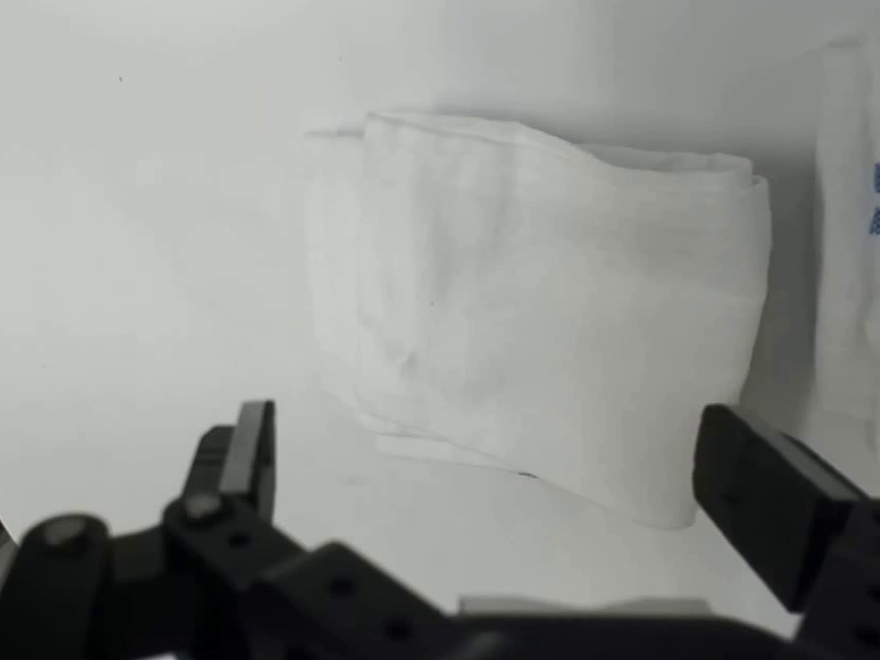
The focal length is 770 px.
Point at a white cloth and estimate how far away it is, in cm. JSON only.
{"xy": [559, 271], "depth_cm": 28.9}
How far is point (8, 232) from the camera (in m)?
0.461
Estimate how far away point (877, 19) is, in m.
0.251
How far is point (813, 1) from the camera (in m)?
0.257
